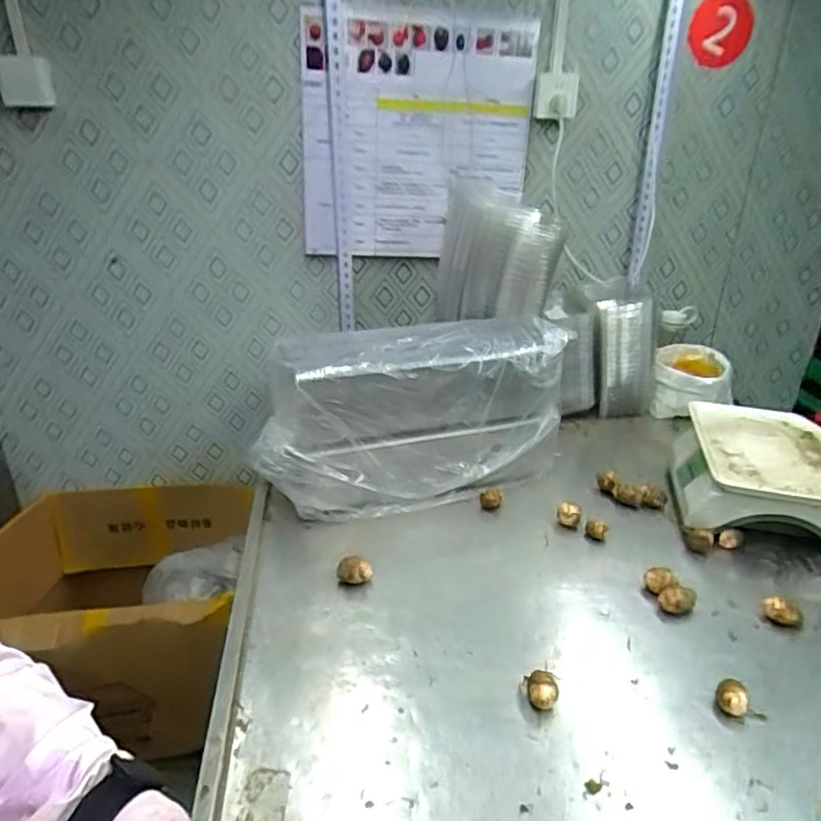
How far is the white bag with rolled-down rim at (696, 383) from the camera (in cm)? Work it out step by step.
Endpoints: (654, 381), (732, 381)
True span ~ 18.2 cm
Apparent span = 732 - 654 = 78 px
Focal length ~ 600 px
Distance from the camera = focal length * true span / apparent span = 600 * 18.2 / 78 = 140.0 cm
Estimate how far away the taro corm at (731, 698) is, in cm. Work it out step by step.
Endpoints: (732, 678), (732, 718)
True span ~ 4.6 cm
Apparent span = 718 - 678 = 40 px
Distance from the camera = focal length * true span / apparent span = 600 * 4.6 / 40 = 69.0 cm
